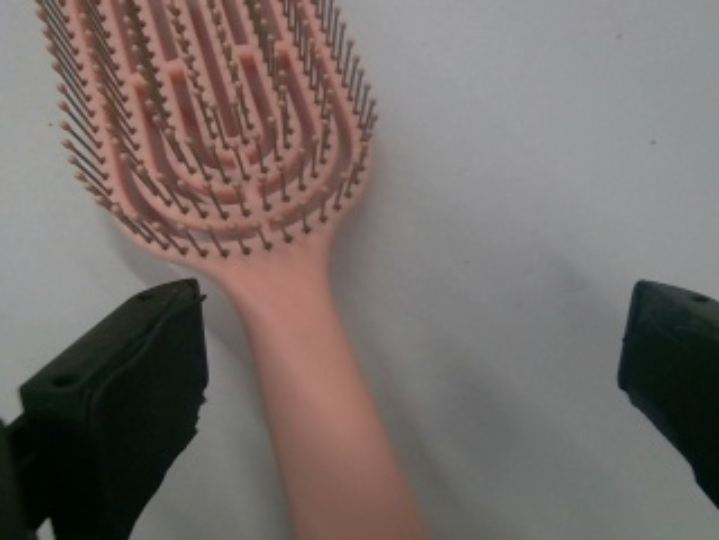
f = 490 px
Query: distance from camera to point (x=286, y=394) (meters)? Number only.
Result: 0.106
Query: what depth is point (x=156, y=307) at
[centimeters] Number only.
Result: 8.2
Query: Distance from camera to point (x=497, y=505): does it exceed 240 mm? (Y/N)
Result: N
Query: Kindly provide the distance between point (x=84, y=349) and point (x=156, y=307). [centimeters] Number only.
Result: 1.5
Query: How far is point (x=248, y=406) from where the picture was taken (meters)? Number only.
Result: 0.127
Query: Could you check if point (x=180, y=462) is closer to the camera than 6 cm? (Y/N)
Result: N
